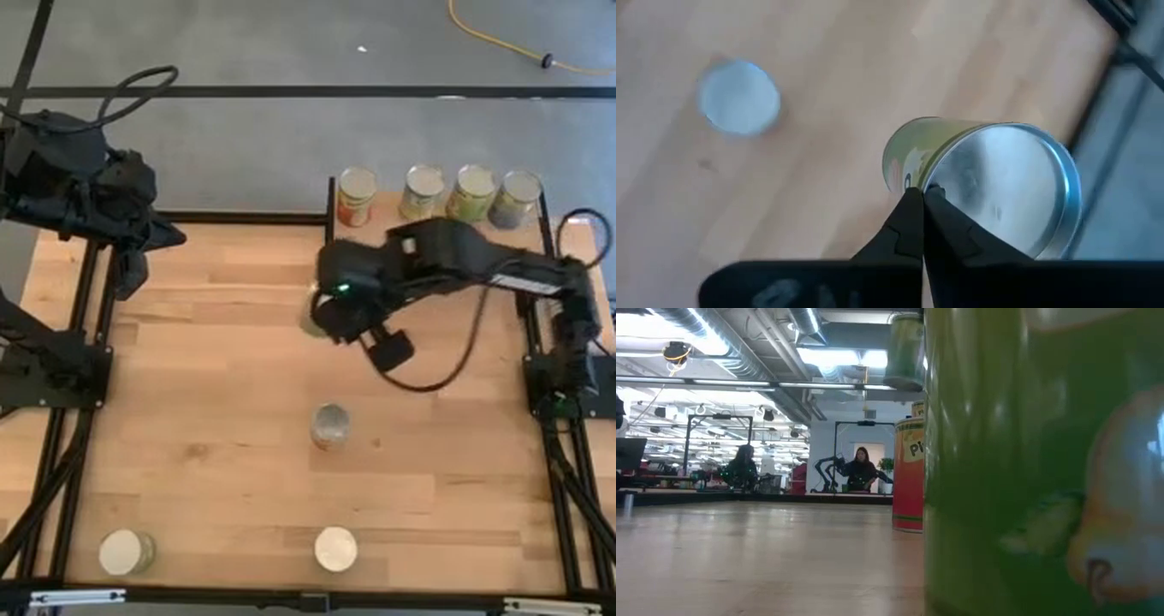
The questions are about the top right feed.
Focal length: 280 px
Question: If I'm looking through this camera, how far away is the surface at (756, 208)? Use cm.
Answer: About 35.1 centimetres

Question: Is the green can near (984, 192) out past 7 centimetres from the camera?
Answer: Yes

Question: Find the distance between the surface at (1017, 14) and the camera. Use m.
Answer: About 0.443 metres

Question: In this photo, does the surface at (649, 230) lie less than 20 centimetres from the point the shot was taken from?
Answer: No

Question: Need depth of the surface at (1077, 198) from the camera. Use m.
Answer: About 0.129 metres

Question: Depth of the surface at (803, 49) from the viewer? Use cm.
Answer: About 35.2 centimetres

